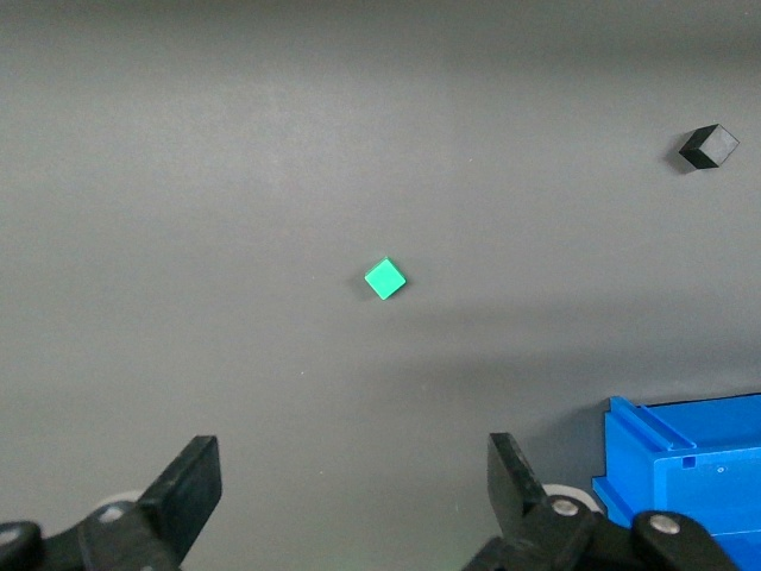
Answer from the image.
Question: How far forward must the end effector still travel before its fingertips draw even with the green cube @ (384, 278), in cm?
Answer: 39

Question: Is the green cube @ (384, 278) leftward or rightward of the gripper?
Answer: right

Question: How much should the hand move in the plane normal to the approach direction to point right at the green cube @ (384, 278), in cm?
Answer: right: 1 / up: 4

